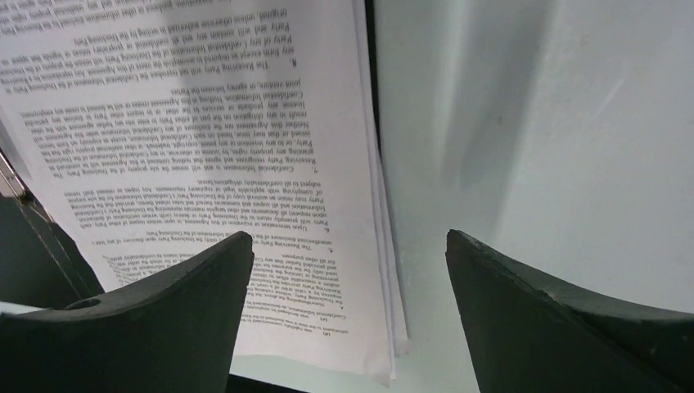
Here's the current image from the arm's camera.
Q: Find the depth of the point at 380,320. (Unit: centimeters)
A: Approximately 21.8 centimeters.
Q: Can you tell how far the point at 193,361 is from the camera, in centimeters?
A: Approximately 9.3 centimeters.
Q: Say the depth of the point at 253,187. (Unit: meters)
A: Approximately 0.183 meters.
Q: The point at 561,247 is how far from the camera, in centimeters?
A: Approximately 16.2 centimeters.
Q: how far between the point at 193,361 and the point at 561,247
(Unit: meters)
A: Approximately 0.157 meters.
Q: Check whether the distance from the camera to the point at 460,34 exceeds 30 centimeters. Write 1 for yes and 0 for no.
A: 0
